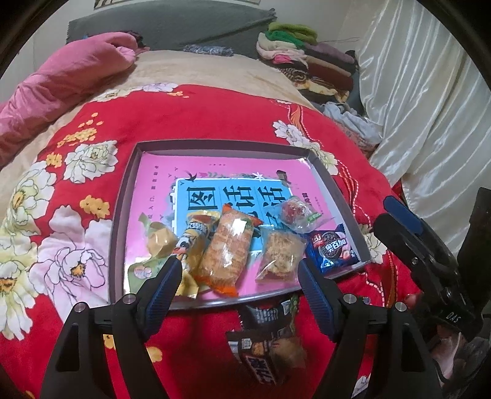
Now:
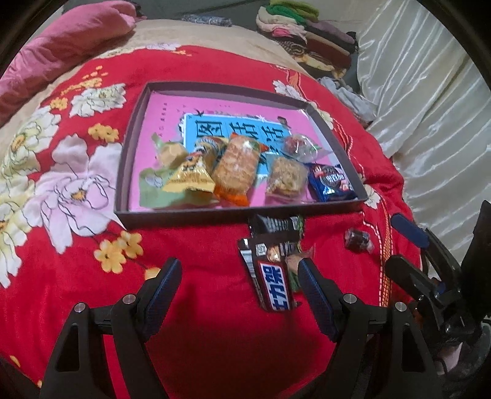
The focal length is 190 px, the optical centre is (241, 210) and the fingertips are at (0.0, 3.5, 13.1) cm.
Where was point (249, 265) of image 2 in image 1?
[235, 354]
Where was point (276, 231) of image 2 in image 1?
[264, 322]
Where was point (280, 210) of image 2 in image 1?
[269, 299]
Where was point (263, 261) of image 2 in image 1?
[248, 354]
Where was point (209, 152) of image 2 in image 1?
[196, 242]
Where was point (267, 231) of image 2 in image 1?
[255, 322]
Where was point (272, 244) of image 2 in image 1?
[257, 340]
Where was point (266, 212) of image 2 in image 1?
[255, 303]
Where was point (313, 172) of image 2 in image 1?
[312, 241]
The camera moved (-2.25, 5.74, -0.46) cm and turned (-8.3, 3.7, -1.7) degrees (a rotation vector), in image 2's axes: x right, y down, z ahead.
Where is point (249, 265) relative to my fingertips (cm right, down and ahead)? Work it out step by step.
Same point in image 1: (235, 354)
Lens distortion: too large to triangulate
Depth ≈ 14.5 cm
Right of the camera = (x − centre x) × depth ÷ focal length = (249 − 241) × 14.5 ÷ 190 = 0.6 cm
Down from the camera = (y − centre y) × depth ÷ focal length = (265 − 210) × 14.5 ÷ 190 = 4.2 cm
From the fingertips = (right, down, depth) − fingertips = (0.6, 4.2, 14.5) − (0.0, 3.5, 13.1) = (0.6, 0.7, 1.4) cm
If I closed now, would that point be between the fingertips? maybe
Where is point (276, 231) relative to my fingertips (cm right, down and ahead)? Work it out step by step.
Same point in image 1: (264, 322)
Lens distortion: too large to triangulate
Depth ≈ 16.2 cm
Right of the camera = (x − centre x) × depth ÷ focal length = (276 − 241) × 16.2 ÷ 190 = 3.0 cm
Down from the camera = (y − centre y) × depth ÷ focal length = (231 − 210) × 16.2 ÷ 190 = 1.8 cm
From the fingertips = (right, down, depth) − fingertips = (3.0, 1.8, 16.2) − (0.0, 3.5, 13.1) = (3.0, -1.7, 3.1) cm
If I closed now, would that point be between the fingertips? no
